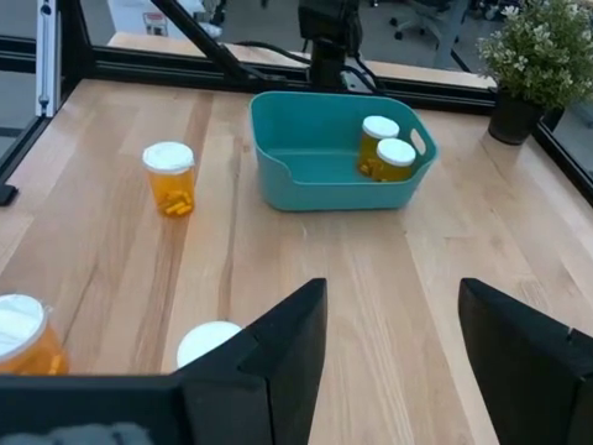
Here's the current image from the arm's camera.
State whether the teal bin near <307, 124> appears left or right of the gripper.
I'm going with left.

For this image, determine the depth of the teal bin near <307, 124>.
The teal bin near <307, 124> sits about 20.0in away.

What's the approach-axis offset to the small amber bottle near <381, 129> from the fingertips?
Approx. 15.4in.

